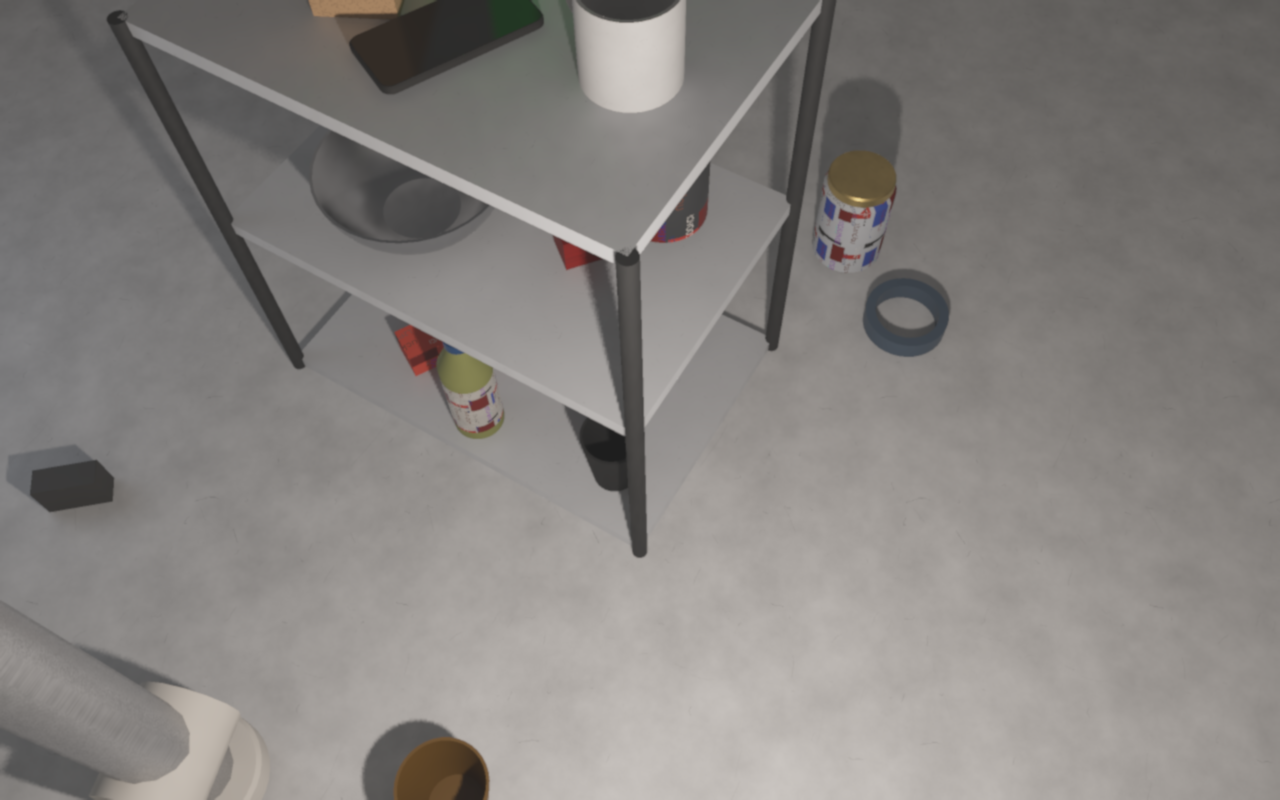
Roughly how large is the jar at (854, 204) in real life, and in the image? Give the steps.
Actual size: about 15.0 cm
Opposite edges: (839, 270), (868, 151)
Apparent size = sqrt((868 - 839)^2 + (270 - 151)^2) = 122 px
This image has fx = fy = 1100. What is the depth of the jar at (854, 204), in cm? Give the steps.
Depth = focal length * actual size / apparent size = 1100 * 15.0 / 122 = 135.2 cm
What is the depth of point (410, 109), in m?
0.822
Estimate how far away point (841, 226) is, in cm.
130.5
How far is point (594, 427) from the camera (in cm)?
118.1
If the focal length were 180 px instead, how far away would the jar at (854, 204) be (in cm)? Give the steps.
Depth = focal length * actual size / apparent size = 180 * 15.0 / 122 = 22.1 cm
